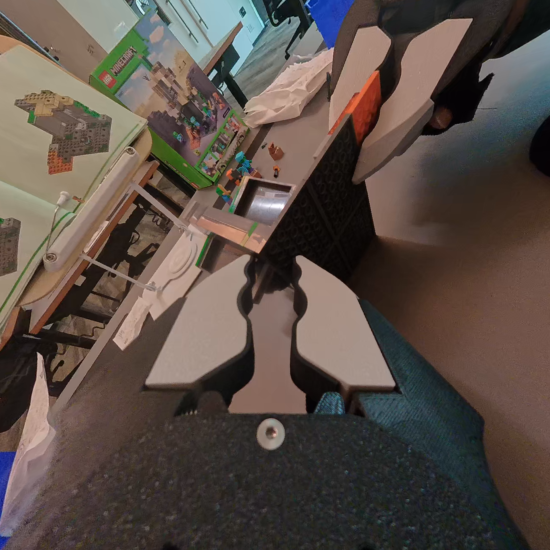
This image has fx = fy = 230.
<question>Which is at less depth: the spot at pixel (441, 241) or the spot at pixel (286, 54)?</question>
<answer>The spot at pixel (441, 241)</answer>
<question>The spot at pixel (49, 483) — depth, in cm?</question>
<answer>~4.5 cm</answer>
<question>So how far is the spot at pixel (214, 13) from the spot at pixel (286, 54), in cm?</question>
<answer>~258.2 cm</answer>
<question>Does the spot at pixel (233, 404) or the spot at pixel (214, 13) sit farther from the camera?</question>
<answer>The spot at pixel (214, 13)</answer>
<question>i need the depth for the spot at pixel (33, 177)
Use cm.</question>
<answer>~30.2 cm</answer>
